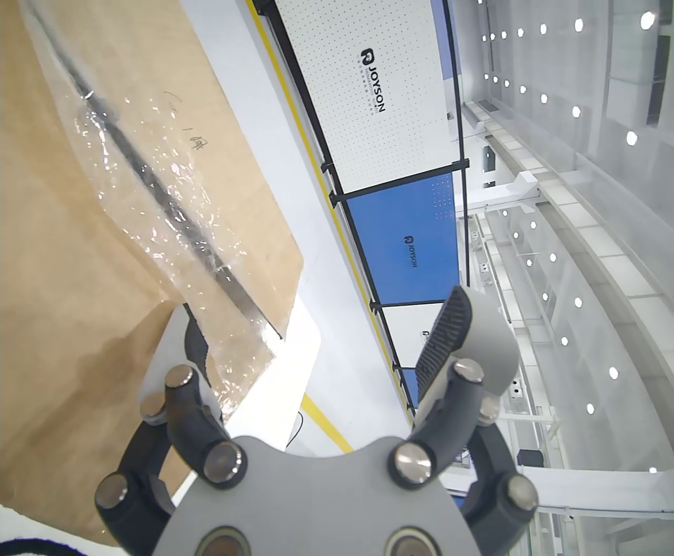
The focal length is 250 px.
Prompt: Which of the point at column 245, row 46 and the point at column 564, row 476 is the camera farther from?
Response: the point at column 564, row 476

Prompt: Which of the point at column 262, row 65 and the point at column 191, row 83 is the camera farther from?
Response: the point at column 262, row 65

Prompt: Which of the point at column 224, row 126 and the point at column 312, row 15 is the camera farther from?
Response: the point at column 312, row 15

